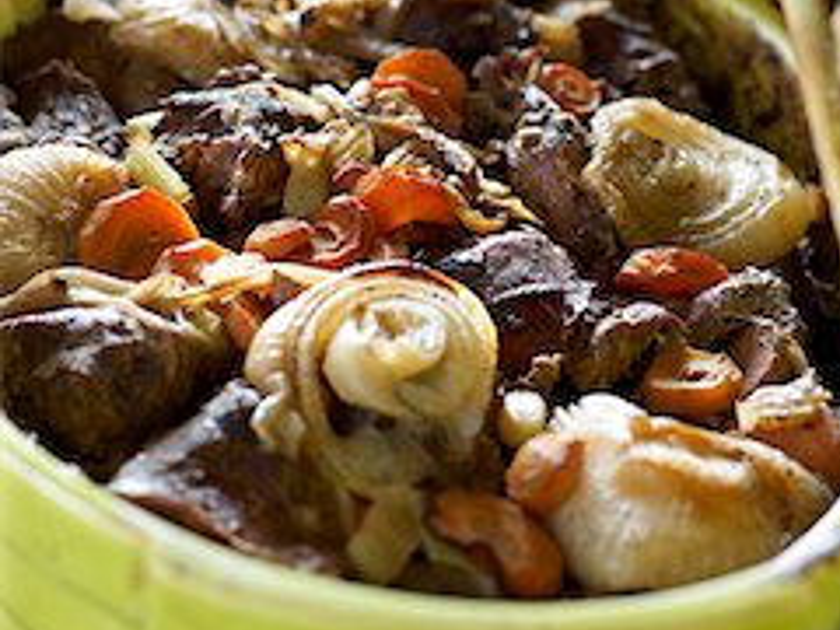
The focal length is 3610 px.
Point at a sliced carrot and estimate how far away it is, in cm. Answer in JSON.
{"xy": [502, 540], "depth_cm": 72.9}
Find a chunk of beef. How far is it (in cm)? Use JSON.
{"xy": [239, 488], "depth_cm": 72.4}
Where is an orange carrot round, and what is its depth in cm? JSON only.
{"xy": [134, 232], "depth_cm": 78.4}
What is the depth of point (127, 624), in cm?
68.4
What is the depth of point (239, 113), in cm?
81.4
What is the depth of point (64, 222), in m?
0.786
